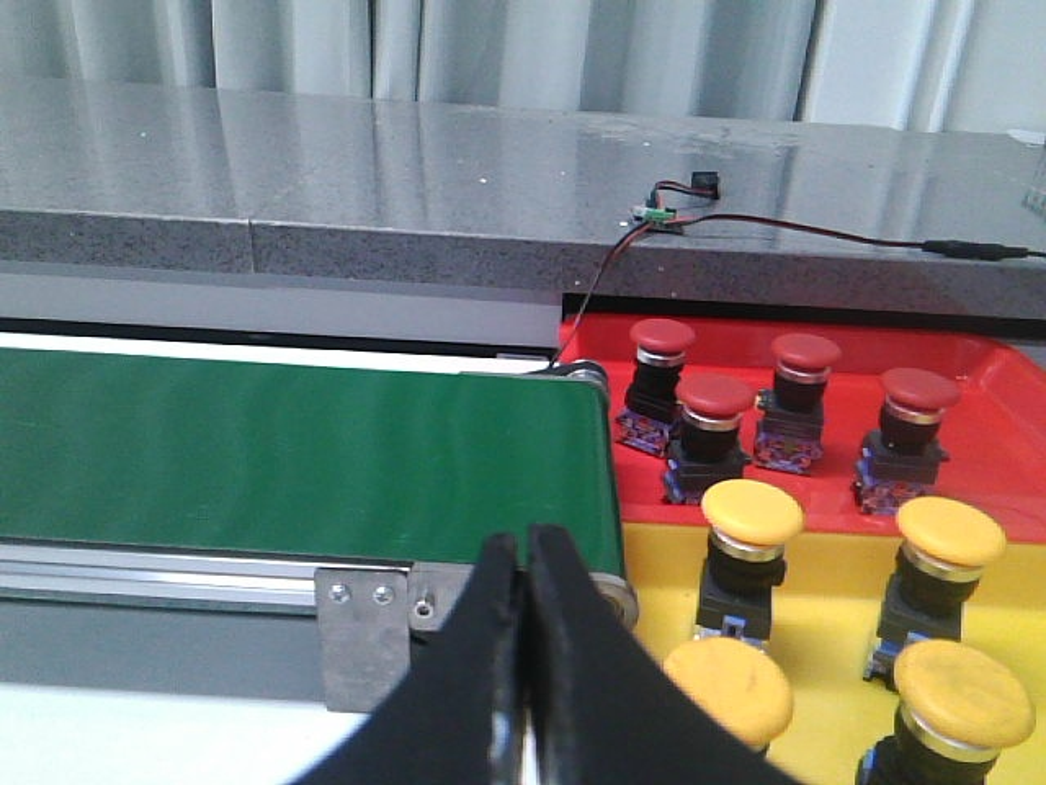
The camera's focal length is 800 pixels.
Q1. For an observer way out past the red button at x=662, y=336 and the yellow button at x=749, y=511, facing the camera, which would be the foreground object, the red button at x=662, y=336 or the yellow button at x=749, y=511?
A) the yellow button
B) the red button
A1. B)

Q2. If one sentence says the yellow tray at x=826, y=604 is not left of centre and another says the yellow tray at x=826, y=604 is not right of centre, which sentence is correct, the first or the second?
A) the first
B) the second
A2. A)

